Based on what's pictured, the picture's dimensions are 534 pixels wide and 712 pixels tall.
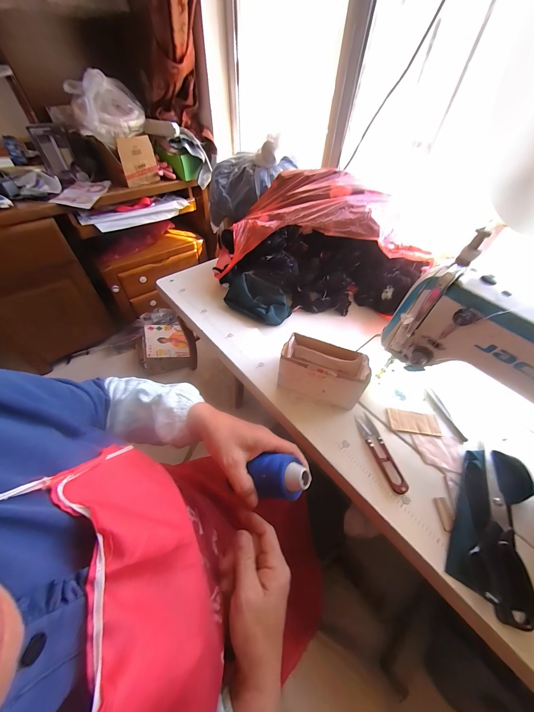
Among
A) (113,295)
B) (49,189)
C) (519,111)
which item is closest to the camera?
(519,111)

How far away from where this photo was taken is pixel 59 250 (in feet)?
3.575

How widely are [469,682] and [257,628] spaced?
748 millimetres

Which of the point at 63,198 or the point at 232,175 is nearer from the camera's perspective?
the point at 232,175

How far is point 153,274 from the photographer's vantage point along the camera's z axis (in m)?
1.403

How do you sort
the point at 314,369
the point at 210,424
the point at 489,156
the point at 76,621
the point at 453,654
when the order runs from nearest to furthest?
the point at 76,621 < the point at 210,424 < the point at 314,369 < the point at 453,654 < the point at 489,156

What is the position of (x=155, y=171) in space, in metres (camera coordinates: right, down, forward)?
(-0.531, -0.881, 1.158)

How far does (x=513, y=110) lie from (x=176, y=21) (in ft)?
3.824

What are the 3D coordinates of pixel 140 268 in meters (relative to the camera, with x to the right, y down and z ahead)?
(-0.709, -0.489, 1.353)

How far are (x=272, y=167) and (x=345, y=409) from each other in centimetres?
77.4

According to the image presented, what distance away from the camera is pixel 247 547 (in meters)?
0.283

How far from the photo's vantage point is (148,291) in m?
1.454

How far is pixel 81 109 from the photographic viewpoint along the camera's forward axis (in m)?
0.945

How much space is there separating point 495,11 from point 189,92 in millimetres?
1020

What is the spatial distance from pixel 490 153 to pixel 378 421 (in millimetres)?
1168

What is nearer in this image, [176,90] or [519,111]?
[519,111]

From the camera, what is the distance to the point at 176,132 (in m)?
1.074

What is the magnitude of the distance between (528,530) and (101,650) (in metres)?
0.461

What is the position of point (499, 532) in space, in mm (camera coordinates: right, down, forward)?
(289, 218, 300)

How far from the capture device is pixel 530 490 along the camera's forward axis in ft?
1.044

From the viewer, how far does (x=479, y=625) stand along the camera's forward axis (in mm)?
264

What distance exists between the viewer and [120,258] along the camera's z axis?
4.244 ft

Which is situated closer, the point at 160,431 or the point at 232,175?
the point at 160,431
